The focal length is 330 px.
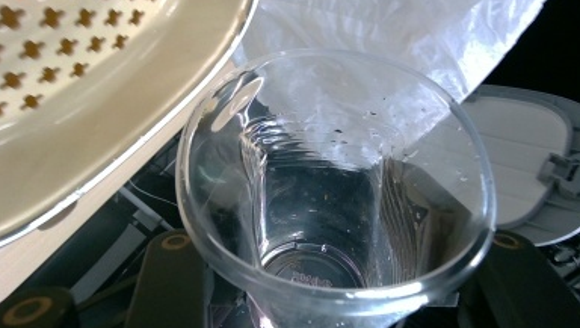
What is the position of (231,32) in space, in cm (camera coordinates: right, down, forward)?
(-2.4, -5.5, 13.8)

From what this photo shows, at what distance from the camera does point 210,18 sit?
13.6cm

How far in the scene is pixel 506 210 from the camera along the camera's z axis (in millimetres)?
306

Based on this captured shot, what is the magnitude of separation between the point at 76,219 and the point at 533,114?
54.2cm

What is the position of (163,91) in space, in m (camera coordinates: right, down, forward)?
(-0.054, -0.031, 0.140)

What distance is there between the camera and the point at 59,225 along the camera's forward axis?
38.0cm

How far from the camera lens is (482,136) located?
35.2cm

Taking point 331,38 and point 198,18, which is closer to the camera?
point 198,18

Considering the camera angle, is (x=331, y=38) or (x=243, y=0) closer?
(x=243, y=0)

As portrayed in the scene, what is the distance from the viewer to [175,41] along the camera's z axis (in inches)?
5.54

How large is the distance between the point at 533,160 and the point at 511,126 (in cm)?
4.6

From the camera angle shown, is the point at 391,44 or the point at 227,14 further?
the point at 391,44

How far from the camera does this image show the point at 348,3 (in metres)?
0.200

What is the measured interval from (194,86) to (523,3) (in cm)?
19.3

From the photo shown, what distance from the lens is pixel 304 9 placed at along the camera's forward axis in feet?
0.683

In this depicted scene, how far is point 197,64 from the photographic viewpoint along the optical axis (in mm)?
141

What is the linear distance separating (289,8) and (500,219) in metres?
0.267

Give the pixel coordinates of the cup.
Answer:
(336, 209)
